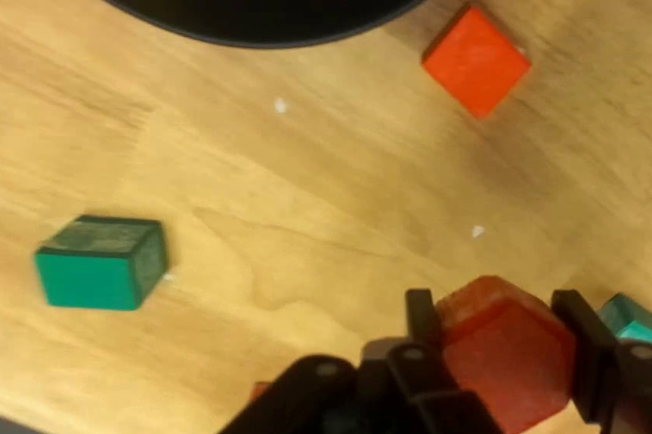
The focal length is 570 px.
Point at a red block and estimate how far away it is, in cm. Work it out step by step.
Location: (508, 344)
Edges: (455, 292), (560, 410)
Size in the image = sqrt((560 - 455)^2 + (410 - 292)^2) = 158 px
Real size ≈ 4.6 cm
Distance = focal length * real size / size in the image = 570 * 4.6 / 158 = 16.6 cm
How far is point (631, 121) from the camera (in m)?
0.240
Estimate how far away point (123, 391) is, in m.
0.326
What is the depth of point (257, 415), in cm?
10.3
